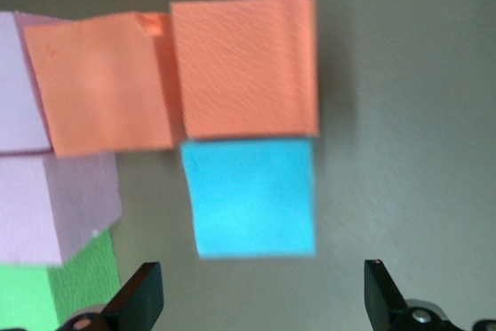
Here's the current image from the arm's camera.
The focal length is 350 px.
[request] Would the blue block at (x=252, y=186) have to move rightward in the image to sit directly above or below the pink cube at (x=58, y=202)?
[reply] no
[request] To reach the blue block at (x=252, y=186) starting at the pink cube at (x=58, y=202), which would be the wrong way to move in the image, left or right?
[reply] left
